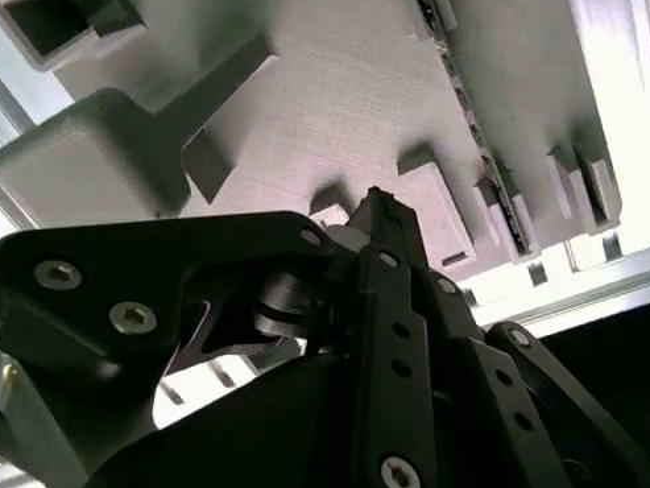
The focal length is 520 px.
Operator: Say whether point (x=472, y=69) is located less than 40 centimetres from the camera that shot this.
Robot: yes
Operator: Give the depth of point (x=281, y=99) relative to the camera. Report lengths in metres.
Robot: About 0.231 metres.
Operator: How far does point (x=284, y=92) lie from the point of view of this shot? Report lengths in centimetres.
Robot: Point (x=284, y=92) sits about 22.9 centimetres away.
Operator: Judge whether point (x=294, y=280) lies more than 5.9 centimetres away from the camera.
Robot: yes
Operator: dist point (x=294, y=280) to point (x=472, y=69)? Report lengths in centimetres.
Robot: I'd say 15.1 centimetres.
